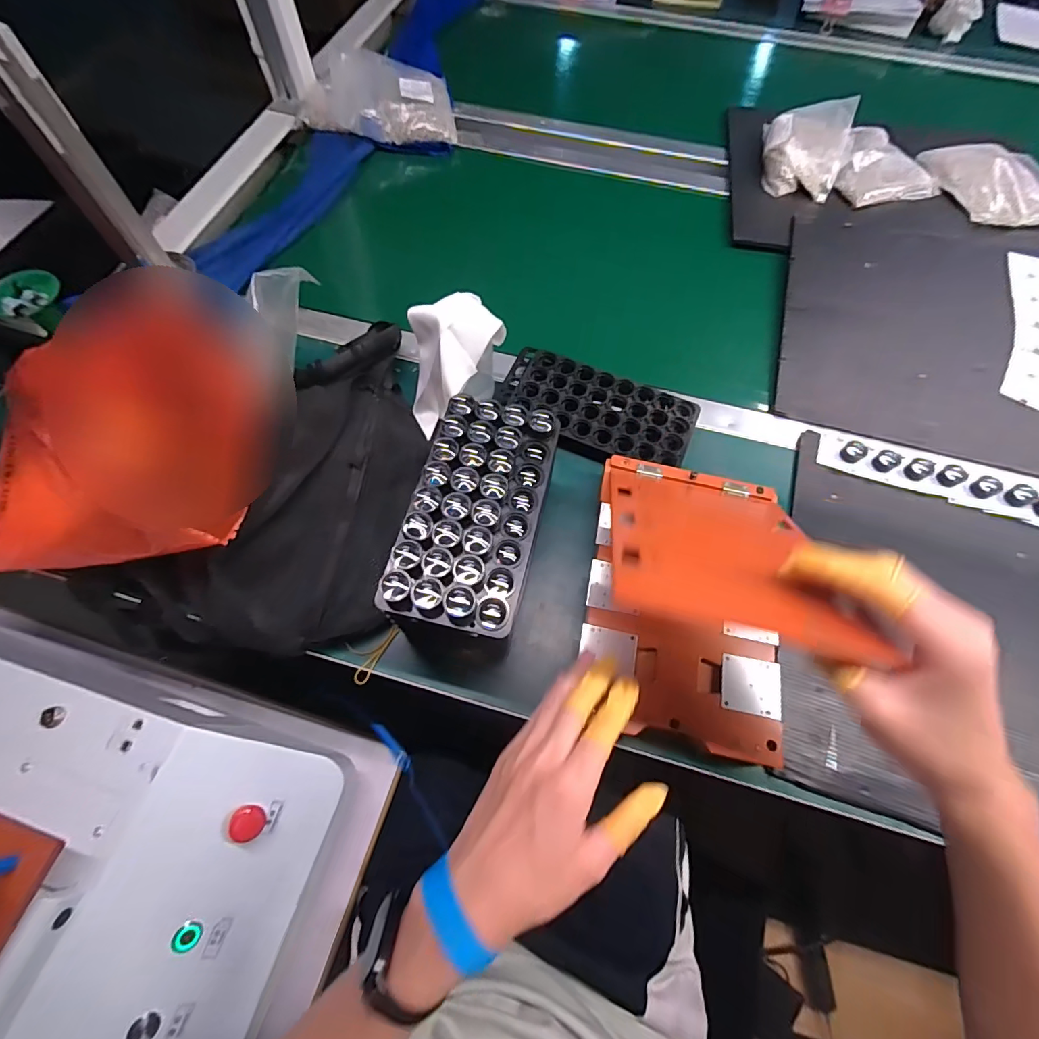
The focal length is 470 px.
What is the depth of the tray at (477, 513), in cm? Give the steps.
Edge pixels: (500, 401), (429, 660)
True size ~ 21.0 cm
Apparent size = sqrt((500 - 429)**2 + (660 - 401)**2) = 269 px
Distance = focal length * true size / apparent size = 470 * 21.0 / 269 = 36.7 cm
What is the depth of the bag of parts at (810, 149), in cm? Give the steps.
Edge pixels: (821, 102), (821, 203)
True size ~ 15.4 cm
Apparent size = 203 - 102 = 101 px
Distance = focal length * true size / apparent size = 470 * 15.4 / 101 = 71.7 cm
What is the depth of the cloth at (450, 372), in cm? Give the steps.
Edge pixels: (428, 304), (428, 439)
True size ~ 14.0 cm
Apparent size = 439 - 304 = 135 px
Distance = focal length * true size / apparent size = 470 * 14.0 / 135 = 48.7 cm
